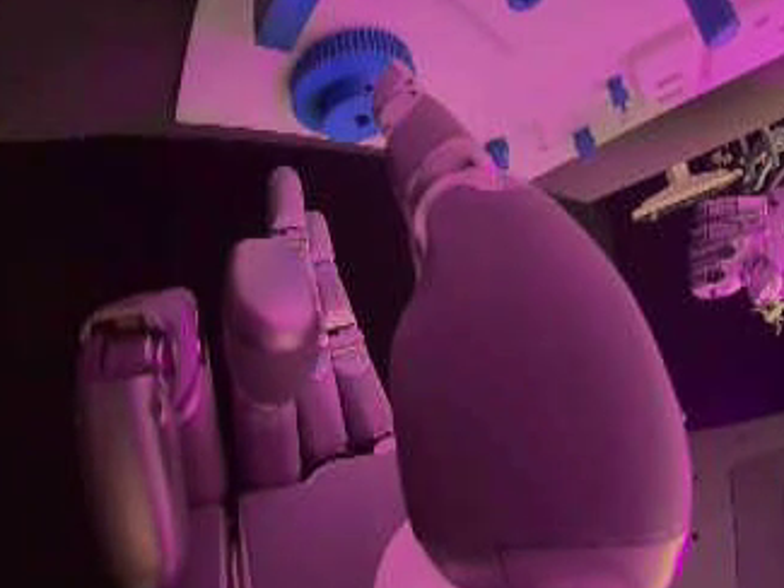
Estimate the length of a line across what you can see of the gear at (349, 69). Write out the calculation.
True size: about 4.5 cm
Edge pixels: (319, 131), (370, 29)
Size in the image = sqrt((370 - 319)^2 + (131 - 29)^2) = 114 px
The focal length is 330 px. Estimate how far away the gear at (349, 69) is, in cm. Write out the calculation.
Distance = focal length * true size / size in the image = 330 * 4.5 / 114 = 13.0 cm
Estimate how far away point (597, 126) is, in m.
0.282
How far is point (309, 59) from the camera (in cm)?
12.4
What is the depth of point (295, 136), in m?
0.188
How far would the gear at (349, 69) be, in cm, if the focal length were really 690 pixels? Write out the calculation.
Distance = focal length * true size / size in the image = 690 * 4.5 / 114 = 27.2 cm
